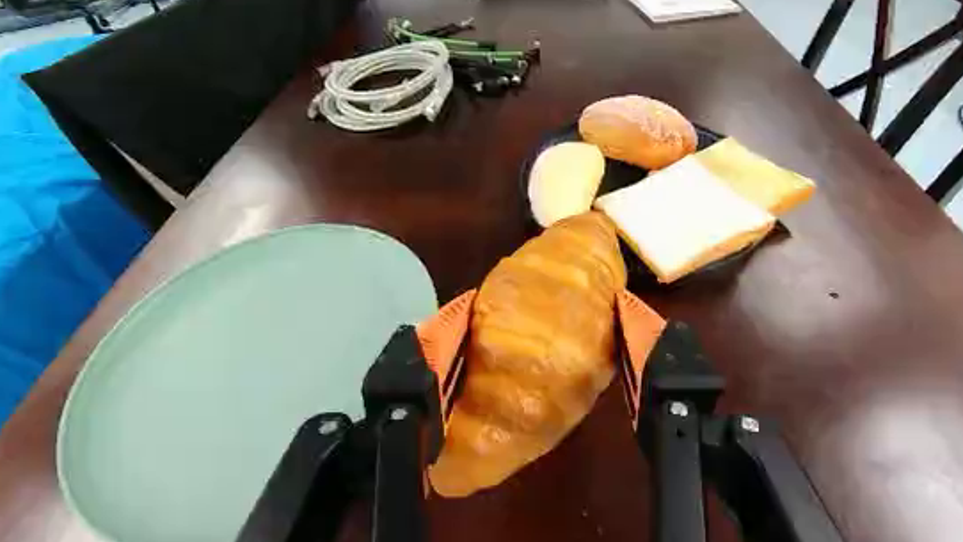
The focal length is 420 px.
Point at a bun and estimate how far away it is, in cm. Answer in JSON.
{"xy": [638, 132], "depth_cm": 42.4}
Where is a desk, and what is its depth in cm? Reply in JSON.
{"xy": [915, 484], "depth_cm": 25.2}
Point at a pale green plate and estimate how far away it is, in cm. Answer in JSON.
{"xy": [240, 384], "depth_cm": 30.2}
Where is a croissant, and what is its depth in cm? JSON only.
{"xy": [533, 365], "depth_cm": 15.1}
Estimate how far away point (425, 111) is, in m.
0.550
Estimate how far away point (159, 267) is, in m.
0.390
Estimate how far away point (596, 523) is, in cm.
24.4
